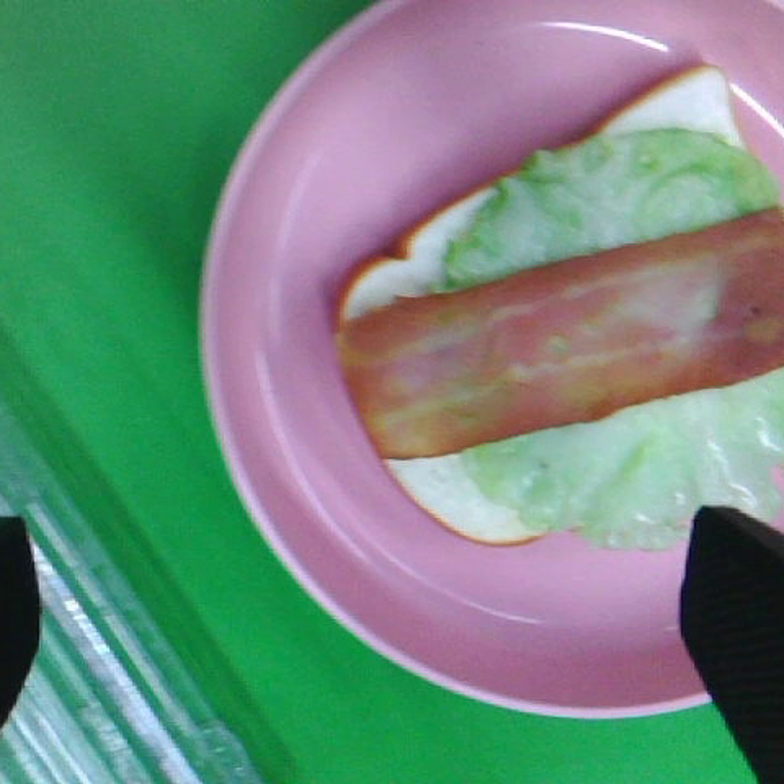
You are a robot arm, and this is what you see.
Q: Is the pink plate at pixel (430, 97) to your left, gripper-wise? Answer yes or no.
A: no
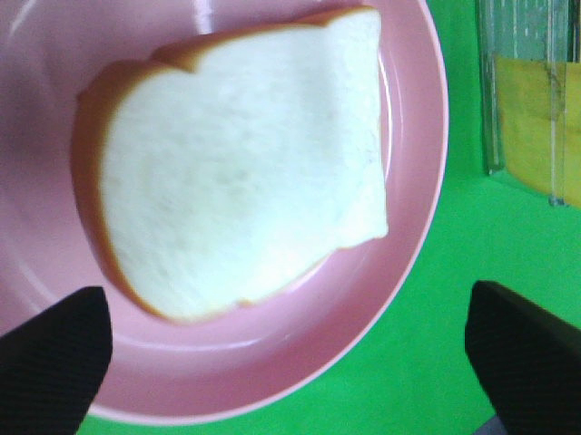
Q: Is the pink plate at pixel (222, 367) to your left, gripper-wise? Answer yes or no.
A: yes
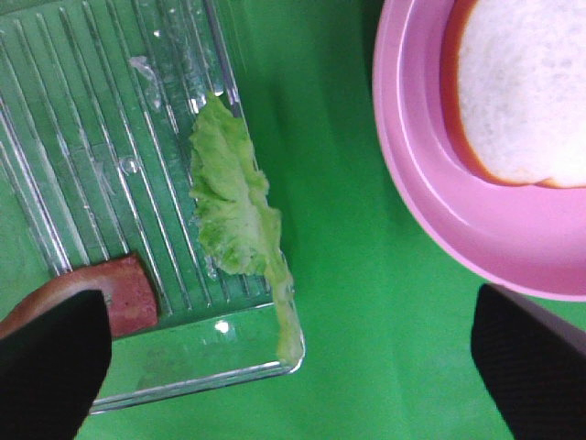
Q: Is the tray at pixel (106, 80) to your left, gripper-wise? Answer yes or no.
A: yes
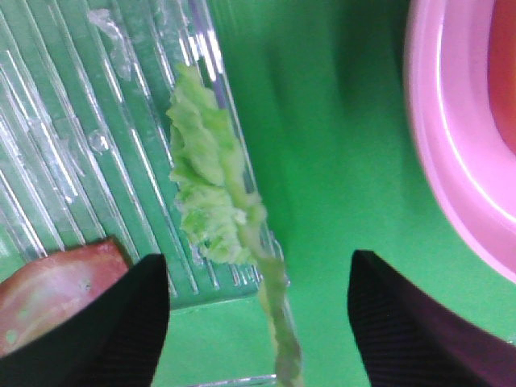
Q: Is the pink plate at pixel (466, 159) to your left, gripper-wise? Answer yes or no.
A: no
